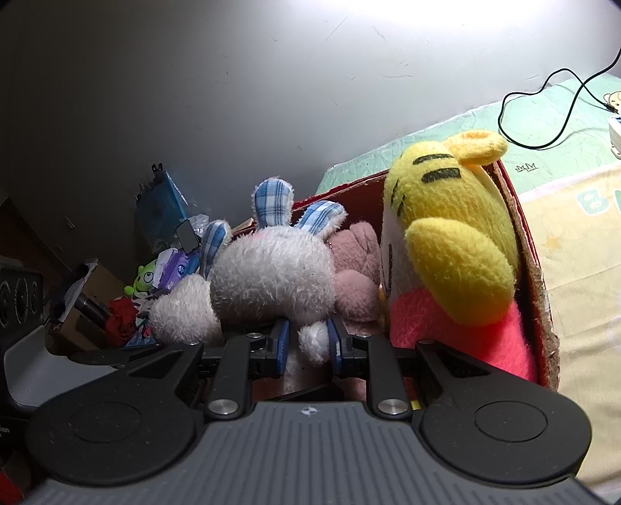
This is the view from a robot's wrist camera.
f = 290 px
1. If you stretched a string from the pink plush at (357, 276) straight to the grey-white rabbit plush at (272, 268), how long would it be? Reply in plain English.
Around 5.9 cm, point to point.
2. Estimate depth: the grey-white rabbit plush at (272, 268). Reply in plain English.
13.6 cm or so.
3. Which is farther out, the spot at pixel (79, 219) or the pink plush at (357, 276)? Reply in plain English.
The spot at pixel (79, 219), by depth.
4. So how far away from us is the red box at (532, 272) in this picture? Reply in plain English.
9.0 cm or so.
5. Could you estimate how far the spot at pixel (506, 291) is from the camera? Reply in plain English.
Its depth is about 8.7 cm.
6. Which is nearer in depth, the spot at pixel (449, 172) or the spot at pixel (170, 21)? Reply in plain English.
Looks like the spot at pixel (449, 172).
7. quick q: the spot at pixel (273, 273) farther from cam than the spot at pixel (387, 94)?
nope
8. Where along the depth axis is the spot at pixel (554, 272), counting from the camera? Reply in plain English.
19.2 cm from the camera.
